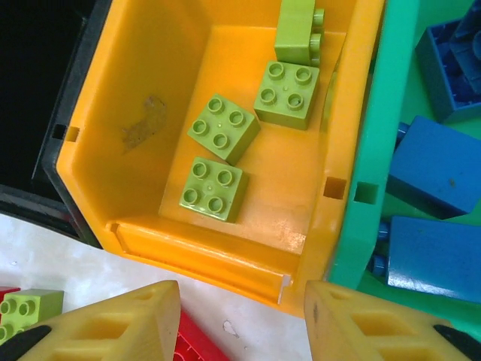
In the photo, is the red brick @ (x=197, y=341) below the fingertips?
Yes.
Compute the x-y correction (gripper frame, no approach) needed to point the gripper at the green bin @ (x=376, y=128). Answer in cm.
Right: 4.4 cm, up: 4.7 cm.
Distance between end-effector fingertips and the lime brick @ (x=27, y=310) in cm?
18.1 cm.
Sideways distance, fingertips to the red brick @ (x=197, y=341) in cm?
Left: 2.5 cm.
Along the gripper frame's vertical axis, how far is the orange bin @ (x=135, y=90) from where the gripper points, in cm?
Up: 4.9 cm.
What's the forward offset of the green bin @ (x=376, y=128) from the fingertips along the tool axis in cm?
2.7 cm.
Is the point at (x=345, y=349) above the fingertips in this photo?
No.
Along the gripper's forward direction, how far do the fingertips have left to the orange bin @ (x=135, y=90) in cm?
9.2 cm.
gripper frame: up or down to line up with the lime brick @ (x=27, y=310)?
Down.
